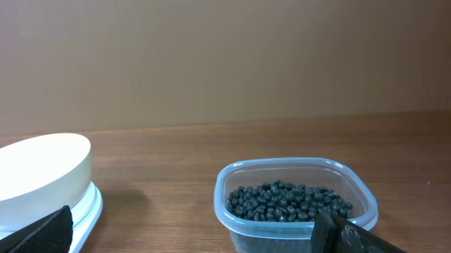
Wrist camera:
- the white bowl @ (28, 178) depth value: 40.2 cm
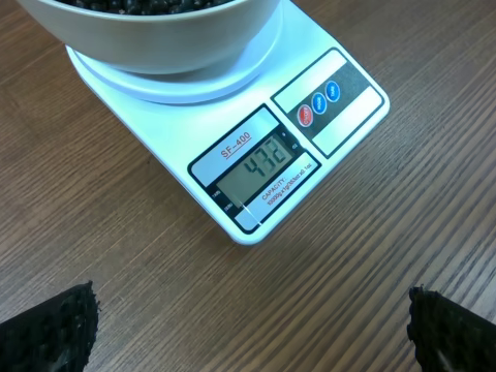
- the bowl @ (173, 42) depth value: 14.7 cm
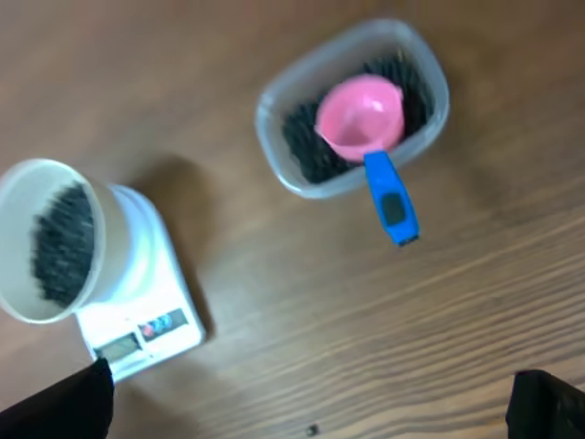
- the pink scoop depth value: 38.0 cm
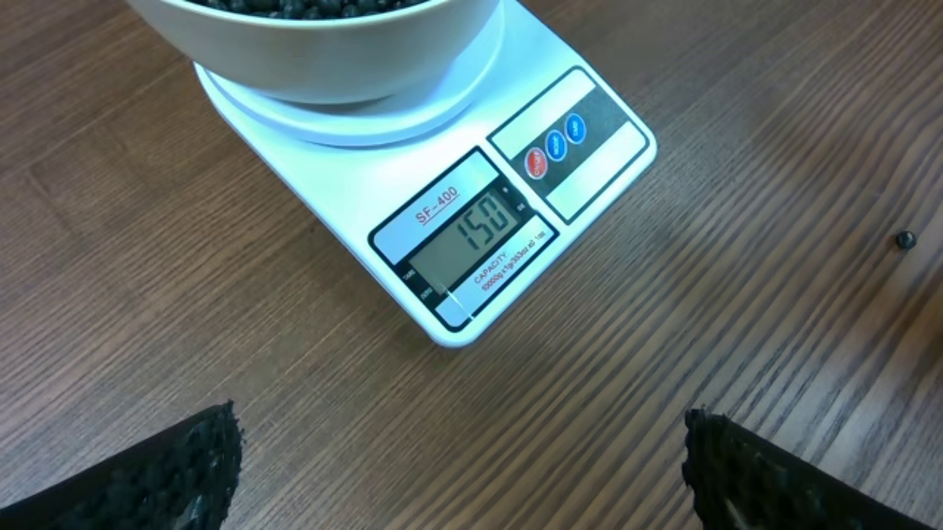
- the display depth value: 20.8 cm
